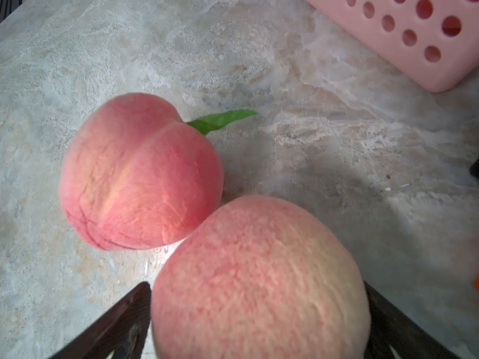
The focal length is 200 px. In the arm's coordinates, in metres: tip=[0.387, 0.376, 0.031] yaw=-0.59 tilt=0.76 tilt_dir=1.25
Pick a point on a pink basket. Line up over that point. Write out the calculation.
Pink basket: pixel (434, 38)
Where the gripper would land: (248, 292)
Gap right in the picture ~ 0.094 m
Gap up in the picture ~ 0.113 m
Picture right, in the arm's axes = (cos(yaw), sin(yaw)) = (cos(-0.59), sin(-0.59)) = (0.831, -0.556)
Picture up, in the arm's axes = (-sin(yaw), cos(yaw)) = (0.556, 0.831)
Move = gap right * picture right + gap up * picture up = 0.094 * (0.831, -0.556) + 0.113 * (0.556, 0.831) = (0.141, 0.042) m
New position = tip + move = (0.387, 0.376) + (0.141, 0.042) = (0.528, 0.418) m
Length of the move = sqrt(0.141**2 + 0.042**2) = 0.147 m
Lined up to begin with (within 0.02 m)? 0.147 >= 0.02, so no
